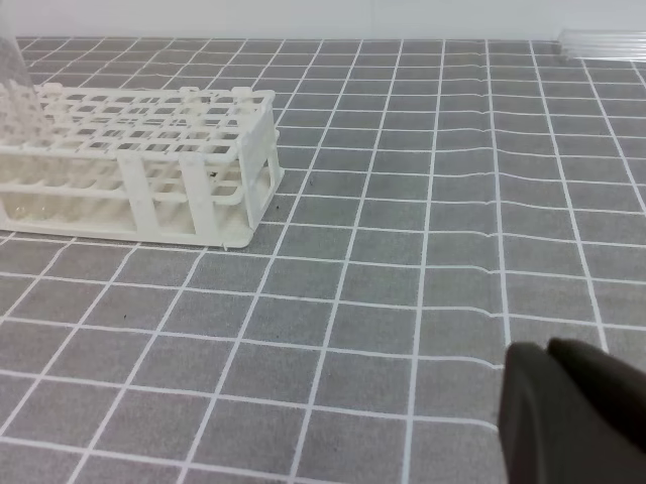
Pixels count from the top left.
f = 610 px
Report the depth value at the rack at (142,166).

36.2 centimetres

Range to the spot at (132,385)?

30.2 centimetres

I'd like the distance from the camera to the spot at (562,111).

51.9 centimetres

For the log: distance between the spot at (143,180) and the rack at (142,166)?

1.1 centimetres

the depth at the spot at (143,180)?

36.9 centimetres

Is the spot at (470,183) out past 85 centimetres from the camera? Yes or no?

no

How far from the camera would you say the spot at (66,309) is?

35.3 centimetres

The spot at (44,387) closer than the spot at (65,39)? Yes or no?

yes

